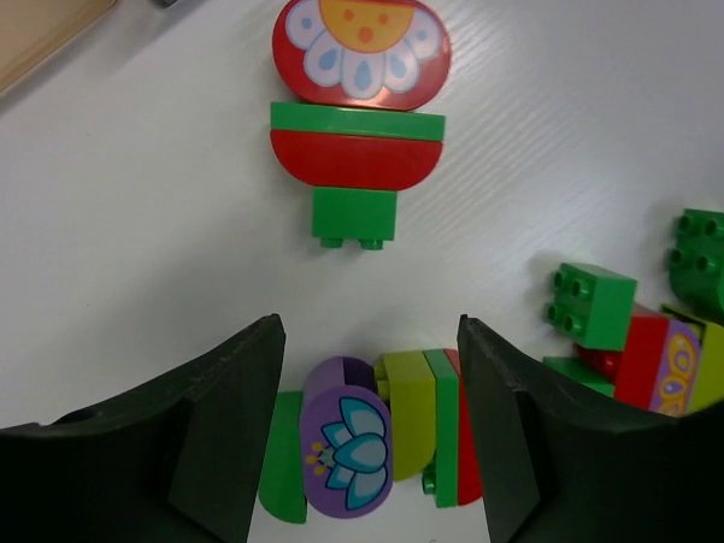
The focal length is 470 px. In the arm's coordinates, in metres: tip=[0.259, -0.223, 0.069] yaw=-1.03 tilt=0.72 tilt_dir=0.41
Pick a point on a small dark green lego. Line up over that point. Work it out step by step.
Small dark green lego: pixel (718, 254)
Going straight down, the gripper lands at: (358, 286)
Gap right in the image ≈ 0.156 m
Gap up in the image ≈ 0.013 m
Image right, in the arm's axes = (cos(yaw), sin(yaw)) = (cos(-1.03), sin(-1.03)) = (0.515, -0.857)
Image up, in the arm's axes = (-sin(yaw), cos(yaw)) = (0.857, 0.515)
Move = gap right × image right + gap up × image up = 0.156 × (0.515, -0.857) + 0.013 × (0.857, 0.515) = (0.091, -0.127) m
New position = tip + move = (0.259, -0.223) + (0.091, -0.127) = (0.350, -0.350) m
Distance to move = √(0.091² + (-0.127)²) = 0.156 m
Lined up to begin with (within 0.02 m)? 0.156 ≥ 0.02, so no
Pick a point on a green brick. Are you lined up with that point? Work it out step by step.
Green brick: pixel (287, 116)
Going straight down, the gripper lands at: (358, 286)
Gap right in the image ≈ -0.025 m
Gap up in the image ≈ 0.069 m
Image right, in the arm's axes = (cos(yaw), sin(yaw)) = (cos(-1.03), sin(-1.03)) = (0.515, -0.857)
Image up, in the arm's axes = (-sin(yaw), cos(yaw)) = (0.857, 0.515)
Move = gap right × image right + gap up × image up = -0.025 × (0.515, -0.857) + 0.069 × (0.857, 0.515) = (0.046, 0.057) m
New position = tip + move = (0.259, -0.223) + (0.046, 0.057) = (0.305, -0.166) m
Distance to move = √(0.046² + 0.057²) = 0.073 m
Lined up (within 0.02 m)? 0.073 ≥ 0.02, so no
